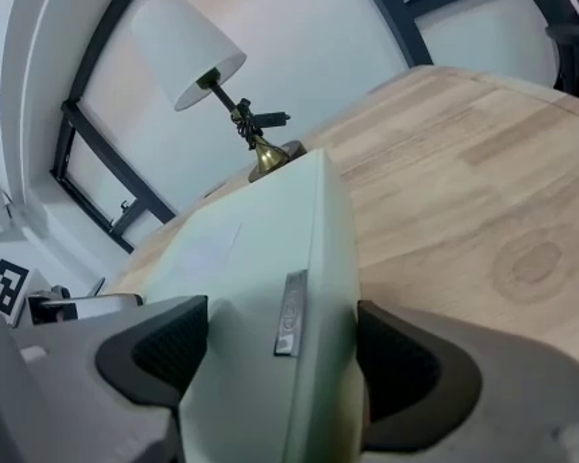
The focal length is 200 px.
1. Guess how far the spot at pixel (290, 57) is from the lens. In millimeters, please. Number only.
614
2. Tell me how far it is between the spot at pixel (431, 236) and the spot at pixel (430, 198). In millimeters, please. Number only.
36
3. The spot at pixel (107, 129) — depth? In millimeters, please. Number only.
909
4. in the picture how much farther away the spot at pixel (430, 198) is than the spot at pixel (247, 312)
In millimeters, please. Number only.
44
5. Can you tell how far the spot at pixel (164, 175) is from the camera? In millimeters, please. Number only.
1098
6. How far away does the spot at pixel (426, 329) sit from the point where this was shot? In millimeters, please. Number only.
56
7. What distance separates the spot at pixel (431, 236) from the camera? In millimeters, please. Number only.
121
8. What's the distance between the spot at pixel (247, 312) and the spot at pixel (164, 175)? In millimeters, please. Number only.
1303
